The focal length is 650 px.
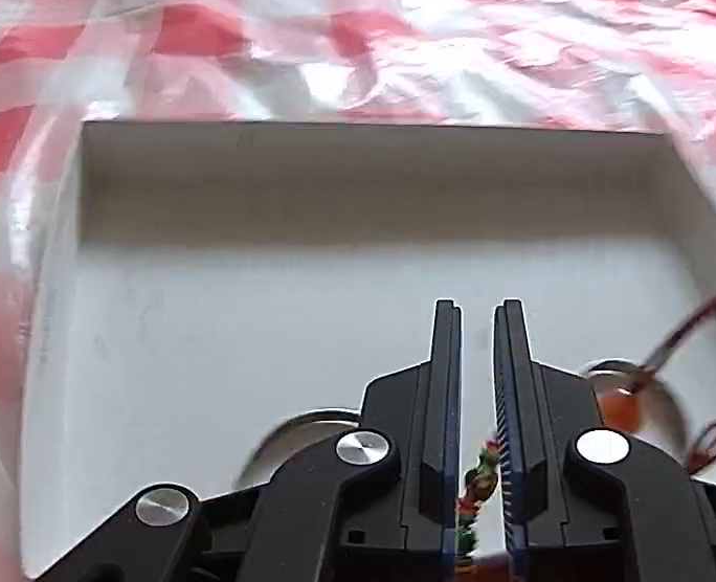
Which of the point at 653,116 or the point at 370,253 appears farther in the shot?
the point at 653,116

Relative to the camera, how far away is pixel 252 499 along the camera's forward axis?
0.09 metres

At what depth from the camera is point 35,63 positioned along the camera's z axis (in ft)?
1.10

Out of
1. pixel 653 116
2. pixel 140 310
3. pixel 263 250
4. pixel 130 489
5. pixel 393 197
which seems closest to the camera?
pixel 130 489

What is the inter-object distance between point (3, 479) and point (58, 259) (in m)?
0.08

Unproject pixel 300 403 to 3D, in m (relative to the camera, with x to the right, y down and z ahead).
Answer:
(-0.021, 0.041, 0.232)

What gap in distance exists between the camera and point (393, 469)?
8.5cm

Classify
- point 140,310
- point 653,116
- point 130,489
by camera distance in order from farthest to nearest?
point 653,116 → point 140,310 → point 130,489

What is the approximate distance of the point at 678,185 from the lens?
11.70 inches

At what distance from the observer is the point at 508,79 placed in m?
0.37

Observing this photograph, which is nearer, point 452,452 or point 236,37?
point 452,452

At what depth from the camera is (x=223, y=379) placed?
233mm

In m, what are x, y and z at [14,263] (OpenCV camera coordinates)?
(-0.143, -0.005, 0.241)

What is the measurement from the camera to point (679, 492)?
7.1 centimetres

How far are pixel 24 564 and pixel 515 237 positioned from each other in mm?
241

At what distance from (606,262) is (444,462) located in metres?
0.23

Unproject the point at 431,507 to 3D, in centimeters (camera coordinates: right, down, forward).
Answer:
(0.9, 2.9, 8.1)

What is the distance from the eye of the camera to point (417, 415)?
9.6 cm

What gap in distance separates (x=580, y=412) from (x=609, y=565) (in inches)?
1.07

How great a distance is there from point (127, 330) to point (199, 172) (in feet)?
0.26

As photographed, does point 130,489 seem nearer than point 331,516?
No

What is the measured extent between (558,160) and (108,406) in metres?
0.23

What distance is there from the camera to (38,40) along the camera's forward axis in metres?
0.36
